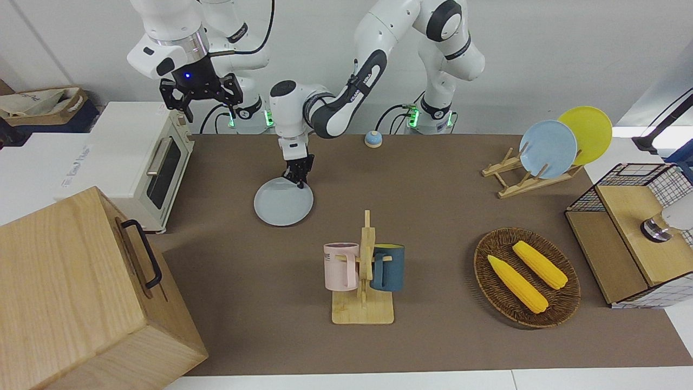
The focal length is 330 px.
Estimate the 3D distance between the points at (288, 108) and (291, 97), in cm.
2.9
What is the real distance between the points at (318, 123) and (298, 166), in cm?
21.9
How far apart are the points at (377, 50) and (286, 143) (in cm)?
33.8
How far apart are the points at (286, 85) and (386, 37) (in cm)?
27.8
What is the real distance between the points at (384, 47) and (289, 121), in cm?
30.3
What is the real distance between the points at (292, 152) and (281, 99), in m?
0.144
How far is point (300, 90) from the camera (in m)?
0.854
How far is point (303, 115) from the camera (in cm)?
89.6
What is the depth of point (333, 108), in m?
0.822
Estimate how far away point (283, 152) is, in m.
0.908
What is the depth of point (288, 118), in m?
0.866
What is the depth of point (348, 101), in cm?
82.8
